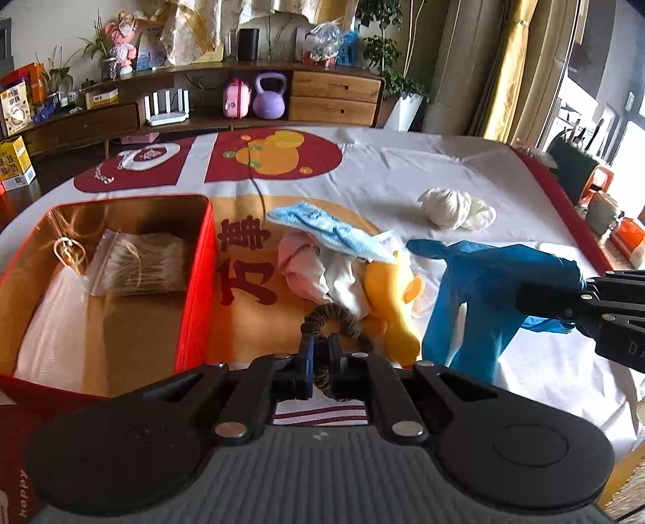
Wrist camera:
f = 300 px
pixel (266, 282) further from lens than pixel (181, 115) -> no
quick check: pixel (194, 355) or pixel (506, 74) closer to cam? -> pixel (194, 355)
Depth estimate for pixel (330, 167), please. No need to be exact. -> 438 millimeters
Find the distance between pixel (395, 61) and the camera. No need to be exact. -> 1470 millimeters
distance camera pixel (317, 118)
No need to be exact. -> 1544 millimeters
Kindly provide the distance between pixel (317, 118) and pixel (181, 115). No need to be exact. -> 786 millimeters
